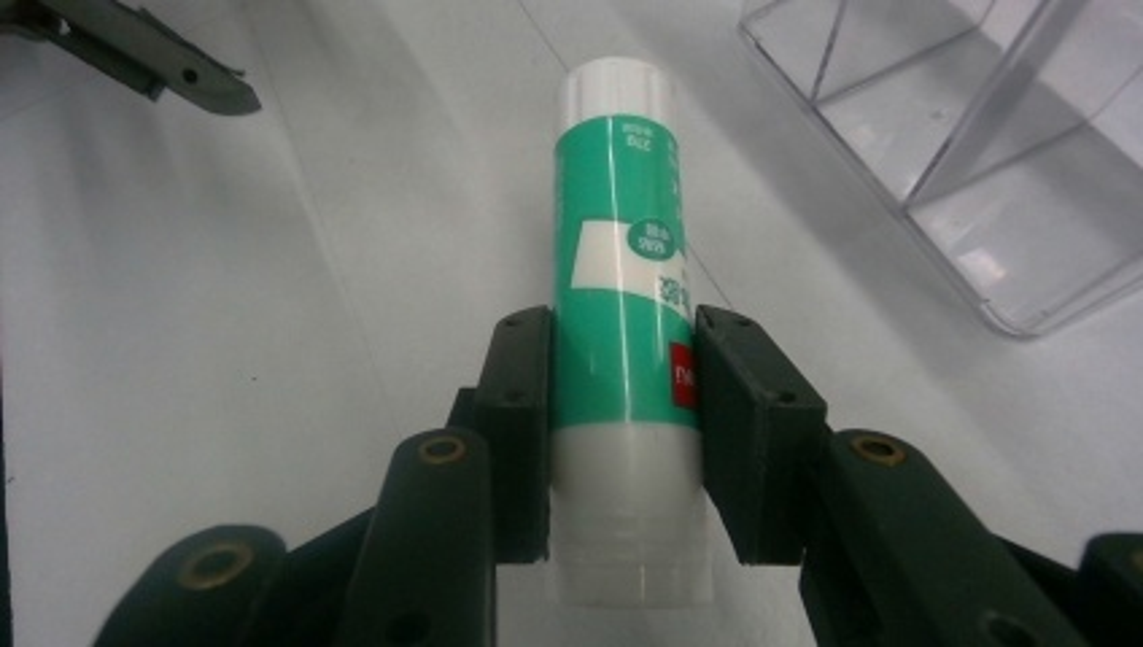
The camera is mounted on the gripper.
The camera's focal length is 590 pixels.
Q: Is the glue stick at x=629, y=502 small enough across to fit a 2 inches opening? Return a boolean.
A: true
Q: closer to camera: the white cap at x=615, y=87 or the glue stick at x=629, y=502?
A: the glue stick
